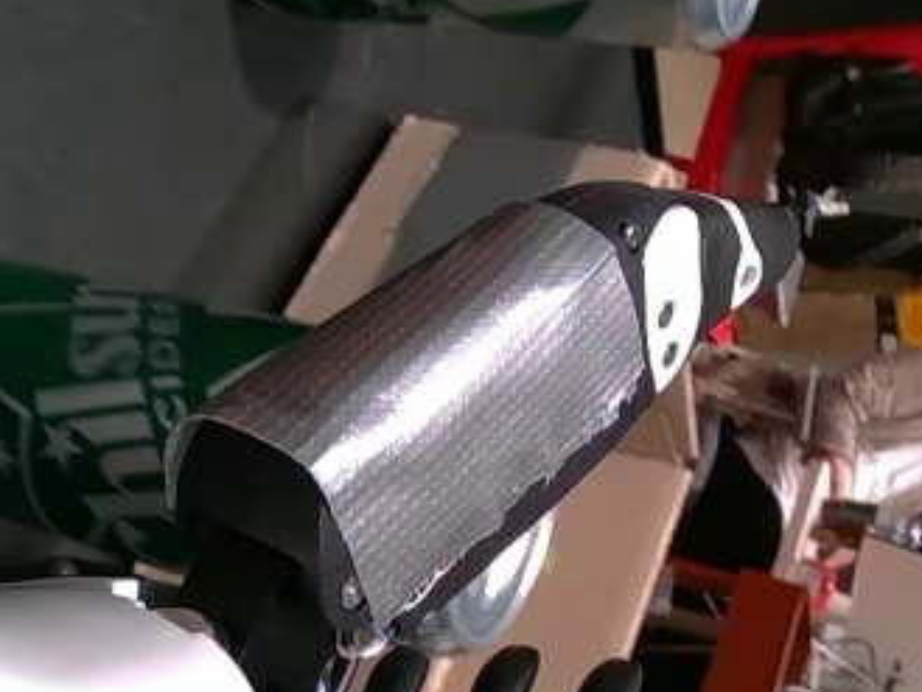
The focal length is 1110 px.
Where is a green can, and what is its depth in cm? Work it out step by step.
Location: (18, 390)
Edge pixels: (36, 524), (88, 283)
Size in pixels = sqrt((88 - 36)^2 + (524 - 283)^2) = 247 px
Actual size: about 4.6 cm
Depth = focal length * actual size / size in pixels = 1110 * 4.6 / 247 = 20.7 cm
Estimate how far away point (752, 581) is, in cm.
143.3
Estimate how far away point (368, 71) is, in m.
0.356
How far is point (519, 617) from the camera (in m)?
0.476
